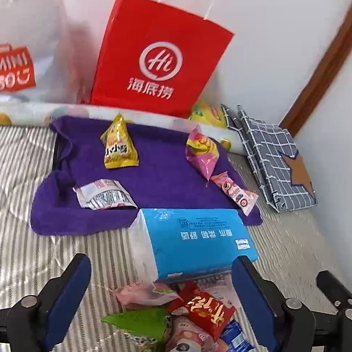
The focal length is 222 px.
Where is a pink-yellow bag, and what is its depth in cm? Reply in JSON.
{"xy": [202, 152], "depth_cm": 39.7}
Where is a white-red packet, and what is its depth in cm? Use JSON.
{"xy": [103, 199], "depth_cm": 27.8}
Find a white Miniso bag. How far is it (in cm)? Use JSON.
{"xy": [9, 44], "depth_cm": 22.6}
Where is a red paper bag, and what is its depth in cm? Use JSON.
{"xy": [161, 59], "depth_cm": 36.9}
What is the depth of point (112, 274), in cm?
25.3
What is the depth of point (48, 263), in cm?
22.9
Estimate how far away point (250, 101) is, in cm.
63.9
